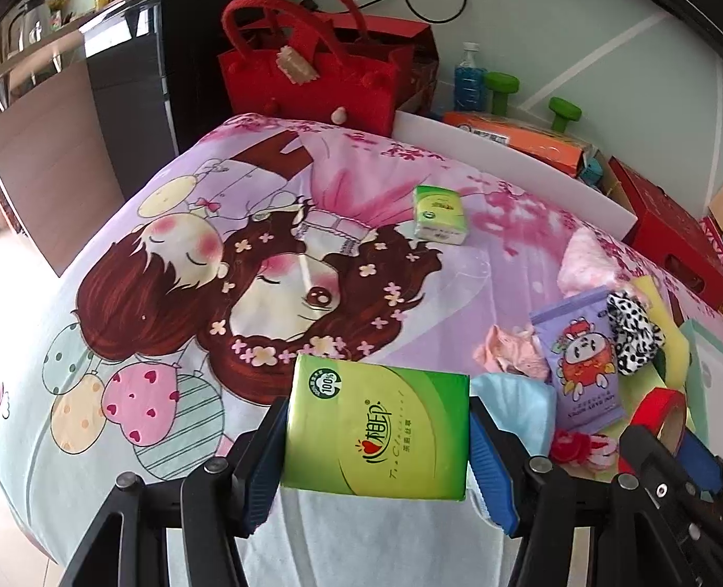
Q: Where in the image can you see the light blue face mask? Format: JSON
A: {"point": [520, 413]}
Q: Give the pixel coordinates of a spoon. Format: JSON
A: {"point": null}
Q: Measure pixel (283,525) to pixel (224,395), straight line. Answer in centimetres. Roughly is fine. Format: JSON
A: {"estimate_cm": 9}
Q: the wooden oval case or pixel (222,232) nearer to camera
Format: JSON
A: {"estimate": null}
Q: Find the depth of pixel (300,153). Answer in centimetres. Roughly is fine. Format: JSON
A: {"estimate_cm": 36}
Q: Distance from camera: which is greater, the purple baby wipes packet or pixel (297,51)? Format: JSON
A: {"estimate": "pixel (297,51)"}
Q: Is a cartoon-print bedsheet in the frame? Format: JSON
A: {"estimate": true}
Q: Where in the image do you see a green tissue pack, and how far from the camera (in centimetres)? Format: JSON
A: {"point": [376, 429], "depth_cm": 9}
